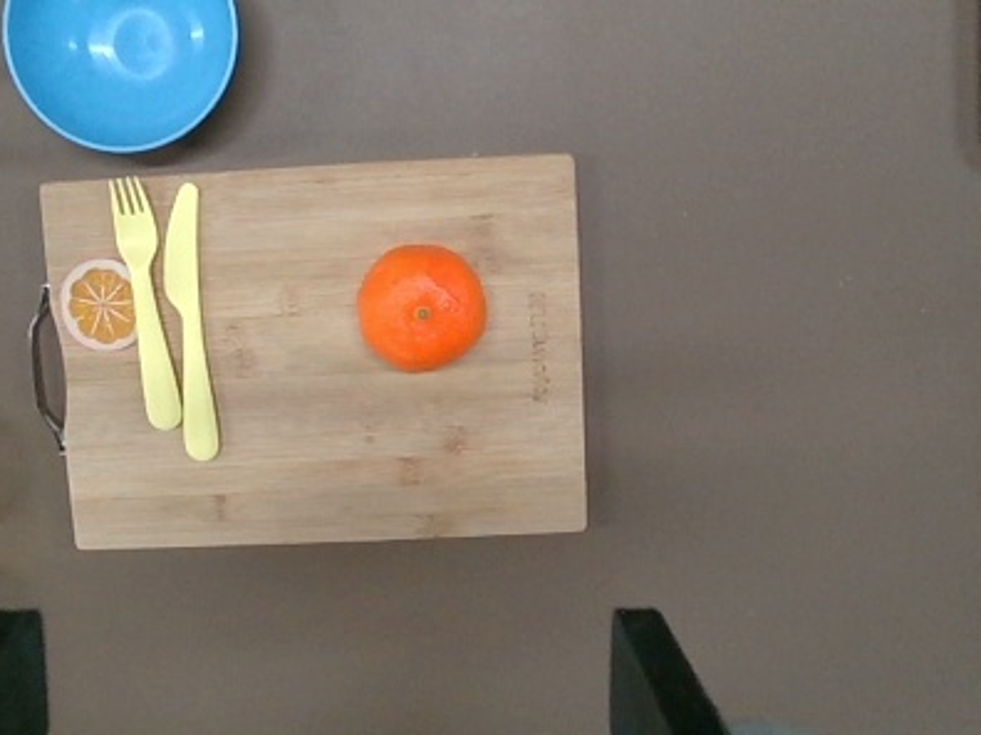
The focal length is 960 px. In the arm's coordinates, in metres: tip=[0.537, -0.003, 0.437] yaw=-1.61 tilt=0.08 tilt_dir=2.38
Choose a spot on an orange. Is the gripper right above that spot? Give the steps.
Orange: at (419, 300)
Where the gripper would land: (408, 281)
Error right in the image: about 0.006 m
Error up in the image: about -0.011 m
Image right, in the arm's axes = (cos(yaw), sin(yaw)) = (cos(-1.61), sin(-1.61)) = (-0.039, -0.999)
Image up, in the arm's axes = (-sin(yaw), cos(yaw)) = (0.999, -0.039)
Move = error right * image right + error up * image up = 0.006 * (-0.039, -0.999) + (-0.011) * (0.999, -0.039) = (-0.011, -0.006) m
New position = tip + move = (0.537, -0.003) + (-0.011, -0.006) = (0.526, -0.009) m
Distance to move = sqrt((-0.011)^2 + (-0.006)^2) = 0.013 m
Lined up (within 0.02 m)? 0.013 < 0.02, so yes
